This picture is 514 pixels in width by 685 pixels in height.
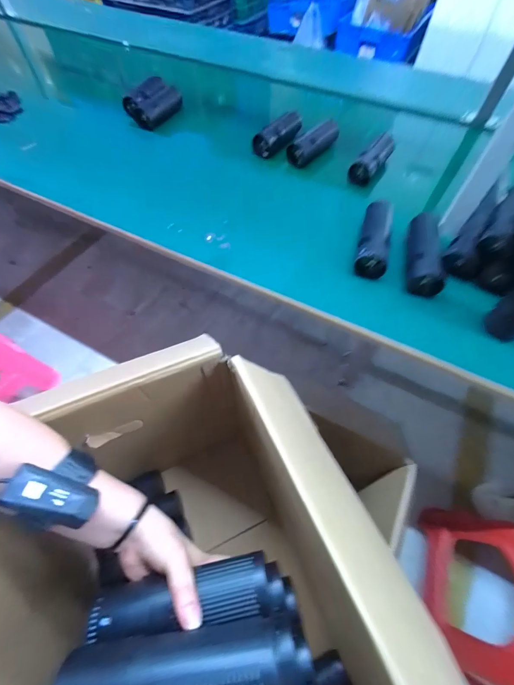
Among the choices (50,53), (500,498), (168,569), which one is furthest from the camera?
(50,53)

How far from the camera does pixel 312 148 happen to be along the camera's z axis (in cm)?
75.1

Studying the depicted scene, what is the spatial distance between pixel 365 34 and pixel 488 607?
273.3 cm

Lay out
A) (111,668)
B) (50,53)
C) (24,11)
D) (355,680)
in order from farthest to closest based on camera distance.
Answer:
(50,53) > (24,11) > (355,680) > (111,668)

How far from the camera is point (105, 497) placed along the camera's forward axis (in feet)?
0.993

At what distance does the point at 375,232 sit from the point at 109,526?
0.567 meters

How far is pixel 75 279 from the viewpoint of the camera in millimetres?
1532

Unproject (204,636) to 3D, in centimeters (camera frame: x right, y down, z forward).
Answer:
(-4.2, 23.3, 23.6)

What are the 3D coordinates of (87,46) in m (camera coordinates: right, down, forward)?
(-0.731, -1.280, 1.286)

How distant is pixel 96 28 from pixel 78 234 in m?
0.915

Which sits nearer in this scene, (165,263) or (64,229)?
(165,263)

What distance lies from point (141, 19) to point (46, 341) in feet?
4.887

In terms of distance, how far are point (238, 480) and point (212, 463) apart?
0.066 meters

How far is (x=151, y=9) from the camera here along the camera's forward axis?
1.788 m

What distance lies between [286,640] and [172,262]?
4.654ft

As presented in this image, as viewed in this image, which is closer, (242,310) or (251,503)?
(251,503)

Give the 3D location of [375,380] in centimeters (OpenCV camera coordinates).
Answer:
(48.6, 15.3, 121.8)

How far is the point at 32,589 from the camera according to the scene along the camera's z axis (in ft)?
1.337

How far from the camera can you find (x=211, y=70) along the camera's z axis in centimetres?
115.4

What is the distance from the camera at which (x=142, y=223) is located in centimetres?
118.5

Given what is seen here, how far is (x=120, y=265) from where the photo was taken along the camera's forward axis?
1464 millimetres

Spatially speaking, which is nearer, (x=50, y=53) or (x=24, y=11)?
(x=24, y=11)

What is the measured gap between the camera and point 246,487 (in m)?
0.626
